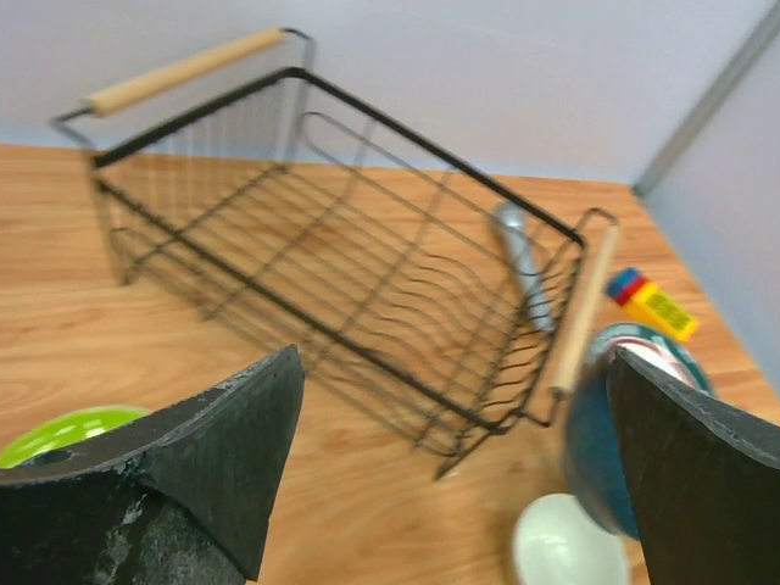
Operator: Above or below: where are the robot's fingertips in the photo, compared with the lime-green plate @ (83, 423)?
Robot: The robot's fingertips appear above the lime-green plate @ (83, 423) in the photo.
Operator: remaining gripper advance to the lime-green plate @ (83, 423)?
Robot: It's 4.4 in.
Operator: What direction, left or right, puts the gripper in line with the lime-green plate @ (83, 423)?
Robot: Left, that's it.
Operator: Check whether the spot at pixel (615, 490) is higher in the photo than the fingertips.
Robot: No.
